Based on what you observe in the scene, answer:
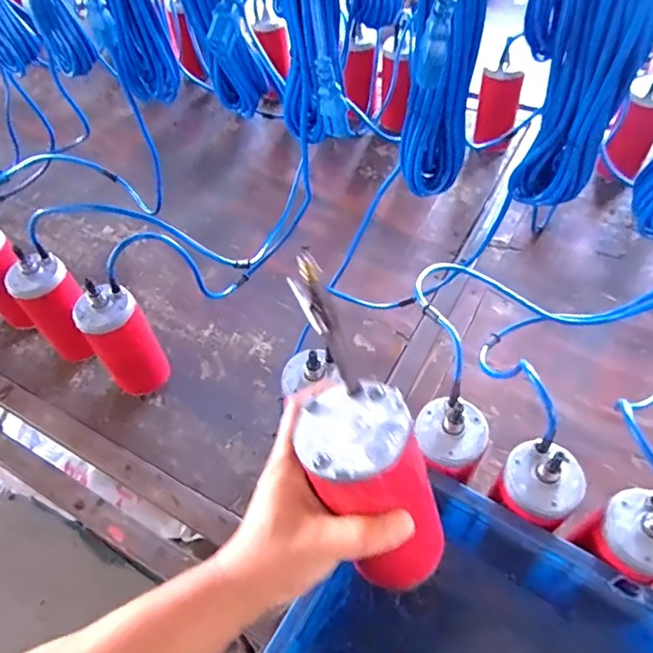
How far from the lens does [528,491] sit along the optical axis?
49.7 centimetres

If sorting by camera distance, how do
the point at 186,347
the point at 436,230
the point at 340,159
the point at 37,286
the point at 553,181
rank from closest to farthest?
the point at 553,181 < the point at 37,286 < the point at 186,347 < the point at 436,230 < the point at 340,159

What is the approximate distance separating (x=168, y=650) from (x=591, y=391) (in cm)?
62.6

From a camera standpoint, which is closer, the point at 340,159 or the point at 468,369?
the point at 468,369

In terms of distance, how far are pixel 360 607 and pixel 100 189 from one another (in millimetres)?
964

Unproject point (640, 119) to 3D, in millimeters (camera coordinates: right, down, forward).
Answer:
(516, -339, 862)

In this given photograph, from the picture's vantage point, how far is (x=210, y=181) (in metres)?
1.01

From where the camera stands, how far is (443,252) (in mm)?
904

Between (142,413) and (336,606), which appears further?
(142,413)

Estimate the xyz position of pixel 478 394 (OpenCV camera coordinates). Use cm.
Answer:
(20.9, 9.4, 72.2)

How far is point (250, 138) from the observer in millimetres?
1175

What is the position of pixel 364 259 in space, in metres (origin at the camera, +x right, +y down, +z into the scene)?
(0.065, -0.114, 0.895)

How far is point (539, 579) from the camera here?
0.53m

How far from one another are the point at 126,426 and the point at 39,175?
57.3 centimetres

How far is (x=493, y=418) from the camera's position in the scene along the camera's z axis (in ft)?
2.35

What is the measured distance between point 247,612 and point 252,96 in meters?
0.54

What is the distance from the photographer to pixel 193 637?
0.34 m

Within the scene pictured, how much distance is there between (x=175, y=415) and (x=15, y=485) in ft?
2.92

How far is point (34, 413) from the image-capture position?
2.556 ft

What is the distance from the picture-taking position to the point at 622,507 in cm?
48.5

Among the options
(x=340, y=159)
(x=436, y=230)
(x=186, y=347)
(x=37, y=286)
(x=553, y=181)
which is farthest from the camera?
(x=340, y=159)

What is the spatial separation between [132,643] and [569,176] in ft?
1.69

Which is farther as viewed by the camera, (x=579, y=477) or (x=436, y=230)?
(x=436, y=230)
